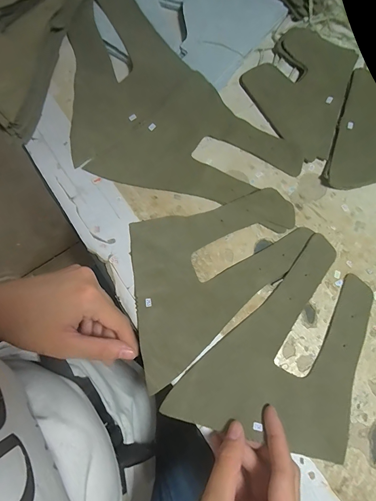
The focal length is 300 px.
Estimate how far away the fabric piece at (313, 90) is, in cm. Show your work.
Edge pixels: (243, 74), (327, 157)
True size ≈ 13.3 cm
Size in pixels = sqrt((327 - 243)^2 + (157 - 74)^2) = 118 px
Distance from the camera = focal length * true size / size in pixels = 300 * 13.3 / 118 = 33.8 cm
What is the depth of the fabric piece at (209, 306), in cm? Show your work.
Edge pixels: (149, 387), (311, 231)
True size ≈ 21.5 cm
Size in pixels = sqrt((311 - 149)^2 + (387 - 231)^2) = 225 px
Distance from the camera = focal length * true size / size in pixels = 300 * 21.5 / 225 = 28.7 cm
